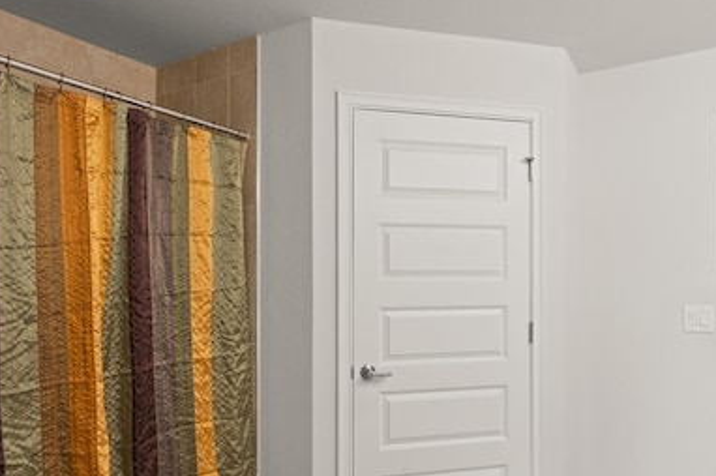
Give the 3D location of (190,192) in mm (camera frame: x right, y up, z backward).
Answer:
(-644, 172, -2407)

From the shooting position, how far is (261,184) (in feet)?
8.65

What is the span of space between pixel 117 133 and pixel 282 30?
84 cm

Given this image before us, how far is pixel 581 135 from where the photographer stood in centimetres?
293

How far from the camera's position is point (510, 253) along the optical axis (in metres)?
2.56

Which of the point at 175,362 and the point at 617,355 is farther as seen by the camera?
the point at 617,355

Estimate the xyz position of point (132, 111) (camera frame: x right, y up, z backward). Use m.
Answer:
(-0.79, 0.44, -2.23)

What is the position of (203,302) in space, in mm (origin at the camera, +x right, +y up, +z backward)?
(-603, -261, -2407)

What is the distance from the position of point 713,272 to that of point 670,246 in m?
0.22

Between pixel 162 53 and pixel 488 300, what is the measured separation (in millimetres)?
1865

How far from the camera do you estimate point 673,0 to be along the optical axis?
2.24 m

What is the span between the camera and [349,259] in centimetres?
246

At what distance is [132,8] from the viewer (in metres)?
2.46

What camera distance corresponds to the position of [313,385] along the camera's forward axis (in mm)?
2416

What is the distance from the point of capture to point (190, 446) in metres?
2.30

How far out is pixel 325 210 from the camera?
2466 mm

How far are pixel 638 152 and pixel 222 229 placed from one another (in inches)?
76.6

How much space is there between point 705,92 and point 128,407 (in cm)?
273

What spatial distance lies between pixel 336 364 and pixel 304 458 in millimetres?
410
